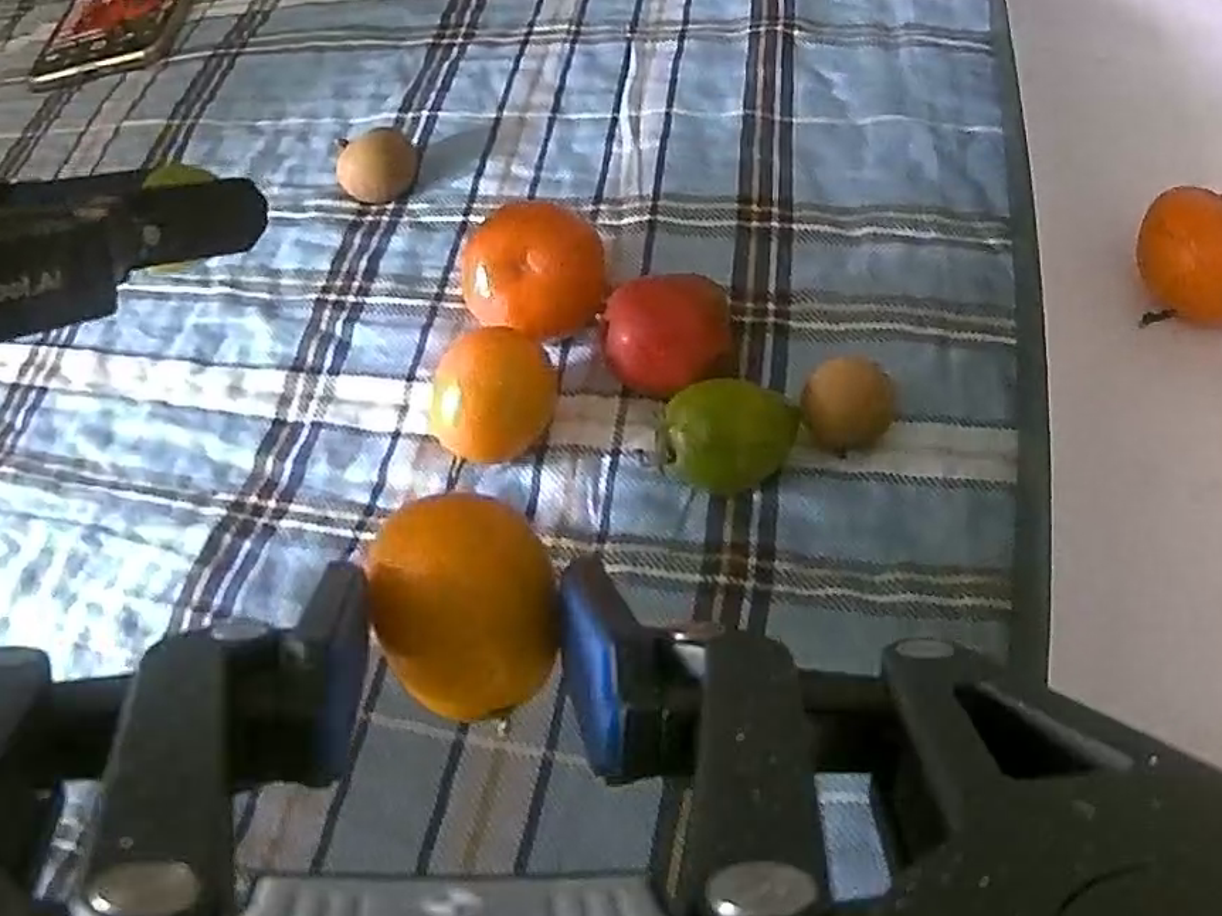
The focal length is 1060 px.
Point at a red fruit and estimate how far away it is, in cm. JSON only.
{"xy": [664, 325], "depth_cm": 25.0}
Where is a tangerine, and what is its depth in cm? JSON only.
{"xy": [491, 383], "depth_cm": 25.6}
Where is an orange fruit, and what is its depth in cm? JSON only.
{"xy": [458, 569], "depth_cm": 12.6}
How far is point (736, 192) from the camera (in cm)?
31.0
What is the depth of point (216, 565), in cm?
26.2
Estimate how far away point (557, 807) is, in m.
0.199
